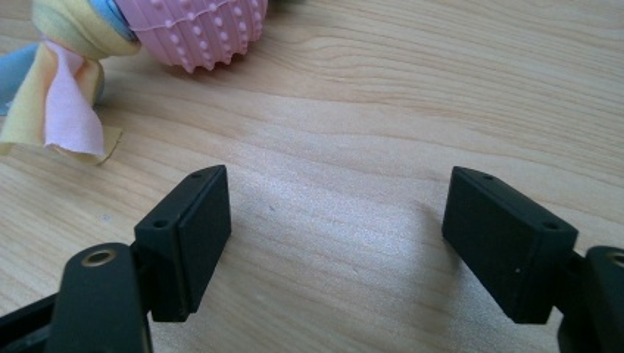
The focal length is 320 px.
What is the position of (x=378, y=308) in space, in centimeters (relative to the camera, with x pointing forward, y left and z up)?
(9.4, -2.0, -3.9)

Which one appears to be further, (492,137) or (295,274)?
(492,137)

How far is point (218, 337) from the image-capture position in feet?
0.295

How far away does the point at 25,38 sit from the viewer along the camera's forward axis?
14.7 cm

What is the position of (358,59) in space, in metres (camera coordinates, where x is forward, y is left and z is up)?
(0.142, -0.021, 0.052)

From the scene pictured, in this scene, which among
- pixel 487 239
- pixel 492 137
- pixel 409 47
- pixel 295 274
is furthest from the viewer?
pixel 409 47

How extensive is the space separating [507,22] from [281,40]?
110mm

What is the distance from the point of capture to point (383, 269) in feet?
0.325

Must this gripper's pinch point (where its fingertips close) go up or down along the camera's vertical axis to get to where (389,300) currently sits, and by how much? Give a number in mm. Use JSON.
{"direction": "down", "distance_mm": 30}

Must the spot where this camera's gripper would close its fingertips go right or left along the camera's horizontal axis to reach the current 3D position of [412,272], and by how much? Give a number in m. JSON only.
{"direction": "right", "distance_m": 0.022}

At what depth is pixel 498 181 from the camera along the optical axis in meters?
0.080

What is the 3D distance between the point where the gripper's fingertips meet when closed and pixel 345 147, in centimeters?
1.9

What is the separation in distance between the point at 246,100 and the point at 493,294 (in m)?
0.107

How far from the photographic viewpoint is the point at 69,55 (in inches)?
3.90

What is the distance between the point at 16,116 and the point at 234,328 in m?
0.087

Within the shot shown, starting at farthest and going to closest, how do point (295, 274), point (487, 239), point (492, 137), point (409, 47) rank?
point (409, 47), point (492, 137), point (295, 274), point (487, 239)

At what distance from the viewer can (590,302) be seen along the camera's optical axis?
0.053 metres

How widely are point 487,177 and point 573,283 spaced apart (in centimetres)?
3.1

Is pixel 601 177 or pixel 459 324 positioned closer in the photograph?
pixel 459 324

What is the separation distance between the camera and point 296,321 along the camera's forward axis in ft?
0.302

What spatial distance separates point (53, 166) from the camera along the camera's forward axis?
0.380 feet

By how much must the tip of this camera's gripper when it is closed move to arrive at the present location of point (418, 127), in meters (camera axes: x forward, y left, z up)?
(0.012, -0.033, 0.026)

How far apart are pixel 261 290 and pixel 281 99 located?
0.245ft

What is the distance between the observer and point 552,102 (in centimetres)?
13.1

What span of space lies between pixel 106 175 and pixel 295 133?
0.070 metres

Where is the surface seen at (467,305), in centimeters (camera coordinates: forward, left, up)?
(9.4, -4.6, -3.8)
